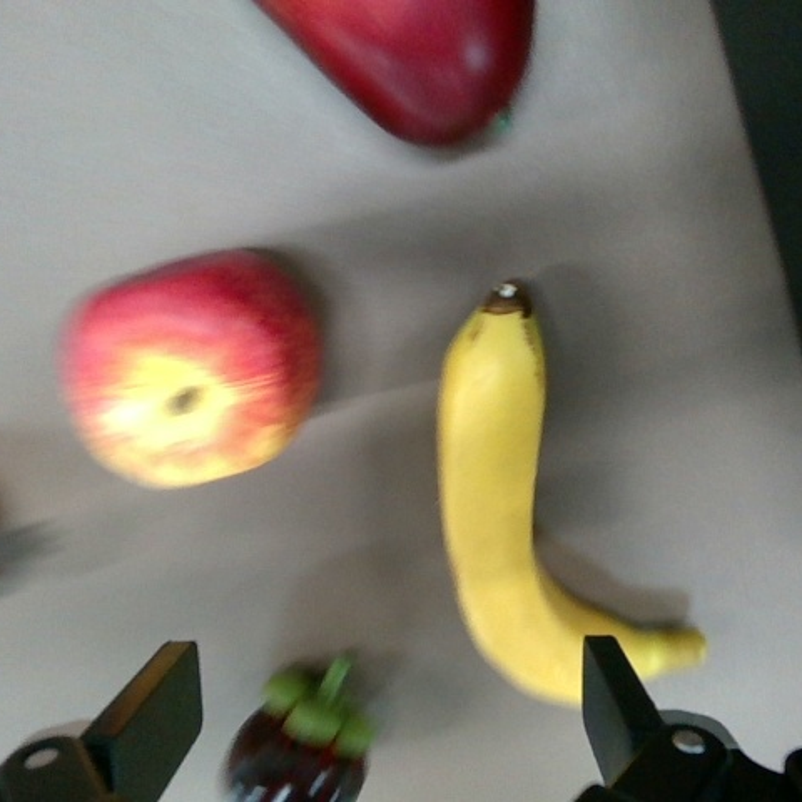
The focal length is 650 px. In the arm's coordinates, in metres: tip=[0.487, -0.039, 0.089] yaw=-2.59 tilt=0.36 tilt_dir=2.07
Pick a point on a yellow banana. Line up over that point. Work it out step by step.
Yellow banana: at (493, 502)
Going straight down, the gripper lands at: (413, 455)
Gap right in the image ≈ 0.028 m
Gap up in the image ≈ 0.000 m
Image right, in the arm's axes = (cos(yaw), sin(yaw)) = (cos(-2.59), sin(-2.59)) = (-0.852, -0.524)
Image up, in the arm's axes = (-sin(yaw), cos(yaw)) = (0.524, -0.852)
Move = gap right × image right + gap up × image up = 0.028 × (-0.852, -0.524) + 0.000 × (0.524, -0.852) = (-0.024, -0.015) m
New position = tip + move = (0.487, -0.039) + (-0.024, -0.015) = (0.463, -0.054) m
Distance to move = √((-0.024)² + (-0.015)²) = 0.028 m
Lined up already (within 0.02 m)? 0.028 ≥ 0.02, so no
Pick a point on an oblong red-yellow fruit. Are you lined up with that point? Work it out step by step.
Oblong red-yellow fruit: at (415, 59)
Going straight down, the gripper lands at: (413, 455)
Gap right in the image ≈ 0.006 m
Gap up in the image ≈ 0.136 m
Image right, in the arm's axes = (cos(yaw), sin(yaw)) = (cos(-2.59), sin(-2.59)) = (-0.852, -0.524)
Image up, in the arm's axes = (-sin(yaw), cos(yaw)) = (0.524, -0.852)
Move = gap right × image right + gap up × image up = 0.006 × (-0.852, -0.524) + 0.136 × (0.524, -0.852) = (0.066, -0.119) m
New position = tip + move = (0.487, -0.039) + (0.066, -0.119) = (0.553, -0.158) m
Distance to move = √(0.066² + (-0.119)²) = 0.136 m
Lined up (within 0.02 m)? 0.136 ≥ 0.02, so no
